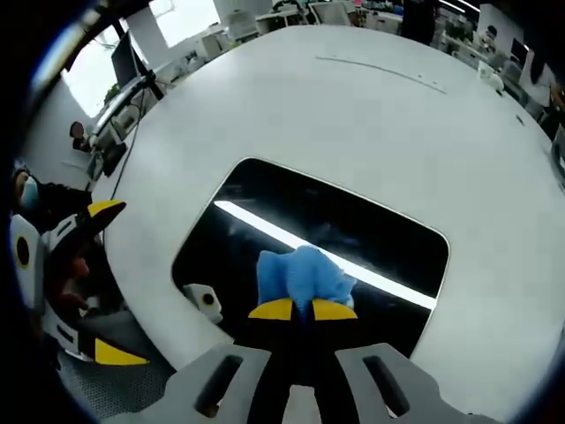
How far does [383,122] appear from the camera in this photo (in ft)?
0.658

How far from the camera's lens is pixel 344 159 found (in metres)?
0.184

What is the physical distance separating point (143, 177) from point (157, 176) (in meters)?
0.048

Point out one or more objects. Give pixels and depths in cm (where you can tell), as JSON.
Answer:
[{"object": "crumpled blue cleaning cloth", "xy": [302, 274], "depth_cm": 11.0}, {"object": "dark rounded-rectangle mirror", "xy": [372, 231]}]

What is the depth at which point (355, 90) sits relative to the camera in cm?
23.8

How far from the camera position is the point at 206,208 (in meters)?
0.183

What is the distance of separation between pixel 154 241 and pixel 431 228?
30.2cm

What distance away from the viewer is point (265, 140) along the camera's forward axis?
0.698ft

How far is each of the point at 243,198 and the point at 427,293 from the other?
0.191 metres

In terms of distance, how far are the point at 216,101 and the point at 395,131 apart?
316 mm

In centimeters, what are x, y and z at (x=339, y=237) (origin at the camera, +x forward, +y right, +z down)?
(14.8, 3.7, 1.7)

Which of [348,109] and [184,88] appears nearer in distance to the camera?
[348,109]

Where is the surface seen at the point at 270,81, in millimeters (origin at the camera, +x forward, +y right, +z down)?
(285, -45, -254)

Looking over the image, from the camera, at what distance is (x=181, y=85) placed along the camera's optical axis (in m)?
0.417

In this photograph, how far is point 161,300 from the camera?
0.152 m

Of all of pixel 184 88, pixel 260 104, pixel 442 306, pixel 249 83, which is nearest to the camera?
pixel 442 306

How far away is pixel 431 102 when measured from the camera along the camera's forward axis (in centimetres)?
21.3

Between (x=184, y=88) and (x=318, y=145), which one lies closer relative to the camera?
(x=318, y=145)
